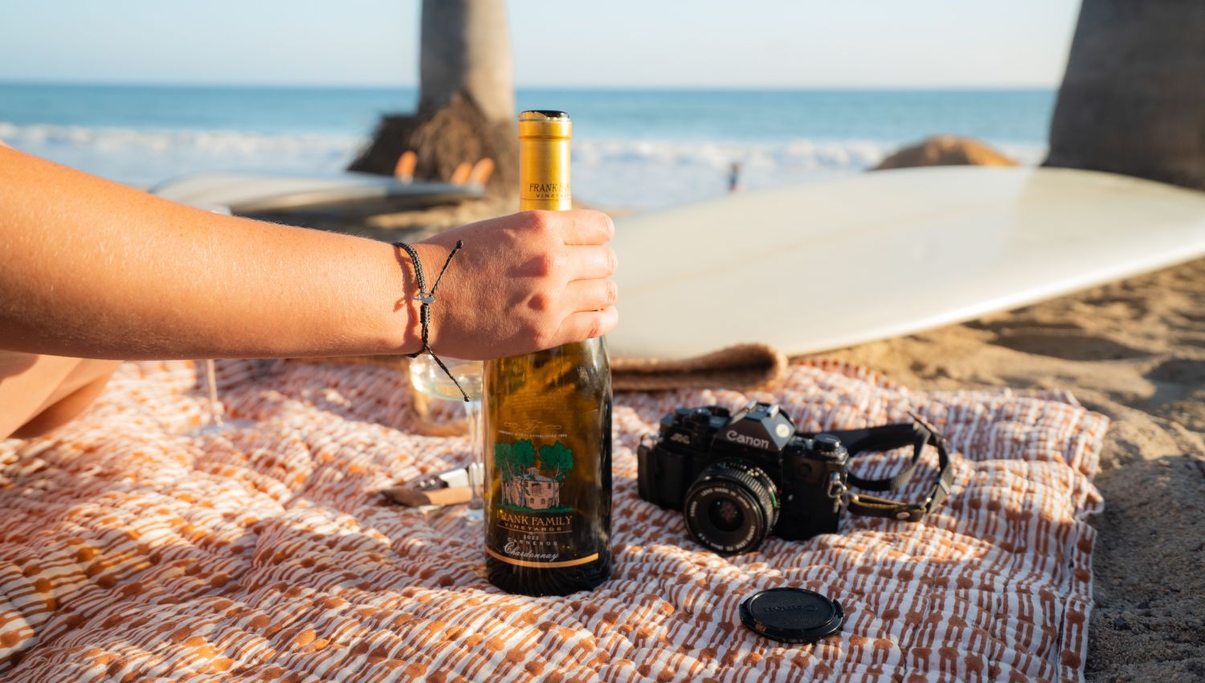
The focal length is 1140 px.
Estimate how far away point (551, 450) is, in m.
0.674
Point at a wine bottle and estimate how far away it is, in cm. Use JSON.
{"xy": [549, 425], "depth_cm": 69.0}
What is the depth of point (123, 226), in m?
0.517
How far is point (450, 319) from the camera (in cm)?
58.8
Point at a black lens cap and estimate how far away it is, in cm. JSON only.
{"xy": [792, 615], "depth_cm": 66.6}
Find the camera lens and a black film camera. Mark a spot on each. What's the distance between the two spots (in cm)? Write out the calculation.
Camera lens: pixel (730, 507), depth ≈ 75.2 cm
Black film camera: pixel (773, 475), depth ≈ 75.6 cm
Offset across the image ≈ 3.5 cm
Depth offset = 75.6 - 75.2 = 0.4 cm
Total distance = √(offset across the image² + depth offset²) = √(3.5² + 0.4²) = 3.5 cm
